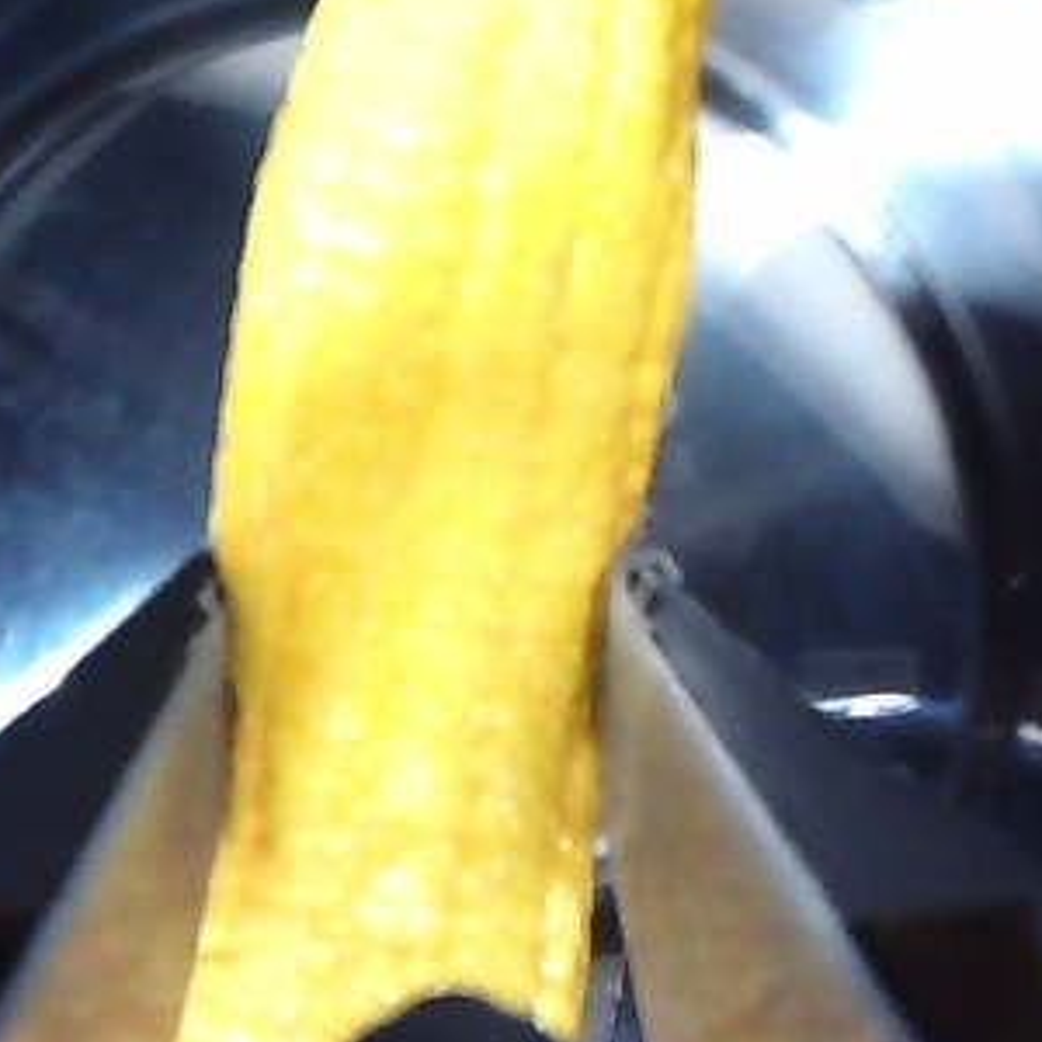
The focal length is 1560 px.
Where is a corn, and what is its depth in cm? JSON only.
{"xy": [470, 206], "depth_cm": 11.8}
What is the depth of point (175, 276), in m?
0.194
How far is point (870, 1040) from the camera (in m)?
0.077
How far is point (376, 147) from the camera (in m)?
0.118
